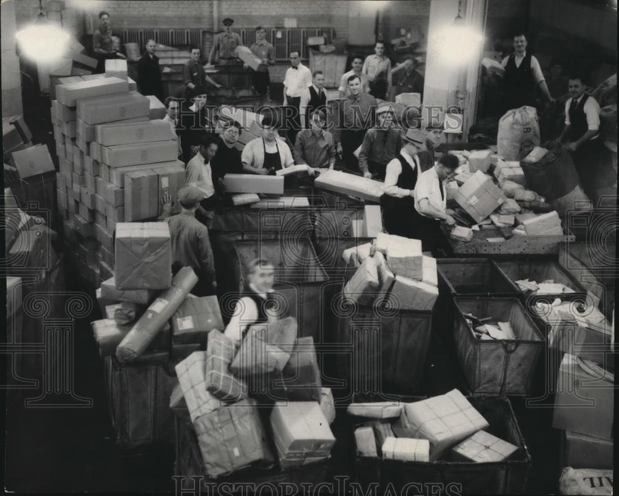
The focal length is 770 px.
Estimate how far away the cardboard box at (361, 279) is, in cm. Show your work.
Endpoints: (376, 262), (347, 301)
Actual size ≈ 38.6 cm
Apparent size = √((376 - 347)² + (301 - 262)²) = 49 px
Distance from the camera = focal length · actual size / apparent size = 770 · 38.6 / 49 = 606.6 cm
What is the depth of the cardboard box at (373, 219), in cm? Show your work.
Endpoints: (370, 204), (374, 238)
Actual size ≈ 32.4 cm
Apparent size = √((374 - 370)² + (238 - 204)²) = 34 px
Distance from the camera = focal length · actual size / apparent size = 770 · 32.4 / 34 = 733.8 cm
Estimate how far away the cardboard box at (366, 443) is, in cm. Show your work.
Endpoints: (363, 426), (368, 457)
Actual size ≈ 21.4 cm
Apparent size = √((368 - 363)² + (457 - 426)²) = 31 px
Distance from the camera = focal length · actual size / apparent size = 770 · 21.4 / 31 = 531.5 cm
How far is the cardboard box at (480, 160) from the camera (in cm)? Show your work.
Endpoints: (468, 161), (492, 161)
Actual size ≈ 29.3 cm
Apparent size = 492 - 468 = 24 px
Distance from the camera = focal length · actual size / apparent size = 770 · 29.3 / 24 = 940.0 cm
